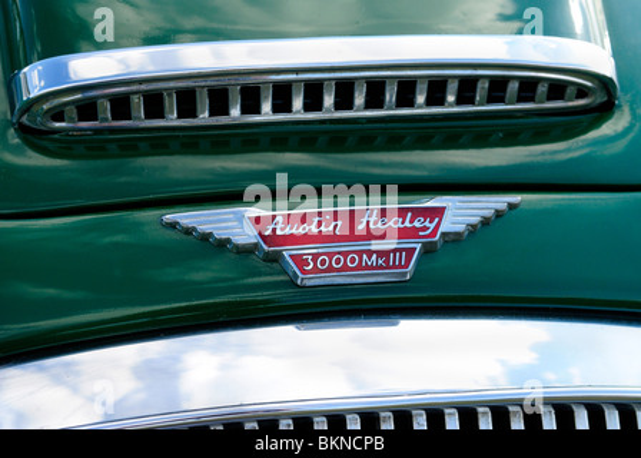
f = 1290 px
Along the camera's viewing axis, the chrome bonnet vent located at (314, 83) is 86.4 centimetres out.
Along the camera's viewing axis, the chrome winged badge located at (345, 236) is 82.6 centimetres out.
Along the camera's viewing axis, the surface at (474, 33) is 89.4 centimetres out.
Along the camera's viewing axis, the surface at (411, 229) is 83.2 centimetres out.
Along the camera's viewing axis, the surface at (553, 60) is 87.5 centimetres out.
Along the camera's viewing axis, the surface at (388, 35) is 88.2 centimetres out.
